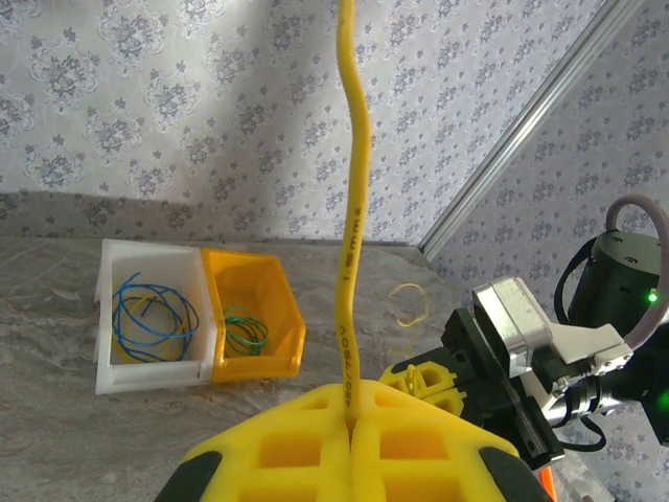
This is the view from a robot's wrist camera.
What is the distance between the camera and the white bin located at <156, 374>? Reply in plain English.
Along the camera's viewing axis, the white bin located at <156, 374> is 45.2 cm out.
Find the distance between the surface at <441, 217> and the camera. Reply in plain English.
The range from the camera to the surface at <441, 217> is 105.5 cm.
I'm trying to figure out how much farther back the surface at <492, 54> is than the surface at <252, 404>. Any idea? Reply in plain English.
The depth gap between the surface at <252, 404> and the farther surface at <492, 54> is 21.3 cm.
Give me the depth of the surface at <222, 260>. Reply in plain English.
From where the picture was taken, the surface at <222, 260> is about 59.2 cm away.
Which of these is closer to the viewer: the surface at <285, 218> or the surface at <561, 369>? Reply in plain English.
Between the surface at <285, 218> and the surface at <561, 369>, the one that comes first in depth is the surface at <561, 369>.
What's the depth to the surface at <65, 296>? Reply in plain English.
From where the picture was taken, the surface at <65, 296> is about 51.1 cm away.
